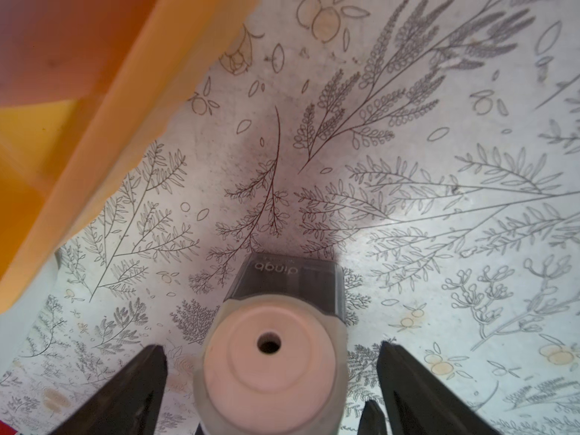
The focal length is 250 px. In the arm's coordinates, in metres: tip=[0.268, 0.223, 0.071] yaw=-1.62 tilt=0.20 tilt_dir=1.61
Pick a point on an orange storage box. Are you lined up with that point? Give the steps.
Orange storage box: pixel (19, 171)
Where the gripper would land: (271, 362)
Gap right in the picture ≈ -0.174 m
Gap up in the picture ≈ 0.040 m
Picture right, in the arm's axes = (cos(yaw), sin(yaw)) = (cos(-1.62), sin(-1.62)) = (-0.049, -0.999)
Picture up, in the arm's axes = (-sin(yaw), cos(yaw)) = (0.999, -0.049)
Move = gap right × picture right + gap up × picture up = -0.174 × (-0.049, -0.999) + 0.040 × (0.999, -0.049) = (0.048, 0.172) m
Goal = tip + move = (0.268, 0.223) + (0.048, 0.172) = (0.316, 0.395) m
Length of the move = √(0.048² + 0.172²) = 0.179 m
Lined up (within 0.02 m)? 0.179 ≥ 0.02, so no
